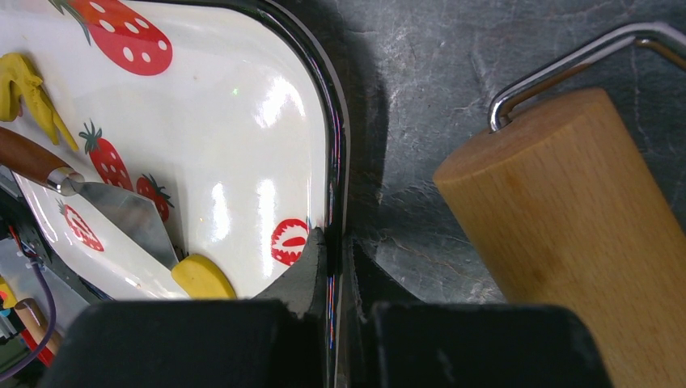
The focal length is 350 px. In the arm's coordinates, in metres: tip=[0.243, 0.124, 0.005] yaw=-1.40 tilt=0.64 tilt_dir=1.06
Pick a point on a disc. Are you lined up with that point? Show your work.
Disc: pixel (202, 277)
Going straight down, the gripper lands at: (340, 233)
Offset right in the image ≈ -0.093 m
Offset up in the image ≈ -0.059 m
Image right, in the arm's axes = (cos(yaw), sin(yaw)) = (cos(-1.40), sin(-1.40)) = (0.170, -0.985)
Image up, in the arm's axes = (-sin(yaw), cos(yaw)) = (0.985, 0.170)
Move = offset right × image right + offset up × image up = -0.093 × (0.170, -0.985) + (-0.059) × (0.985, 0.170) = (-0.074, 0.082) m
New position = tip + move = (0.243, 0.124) + (-0.074, 0.082) = (0.169, 0.206) m
Length of the move = √((-0.074)² + 0.082²) = 0.110 m
Lined up (within 0.02 m)? 0.110 ≥ 0.02, so no
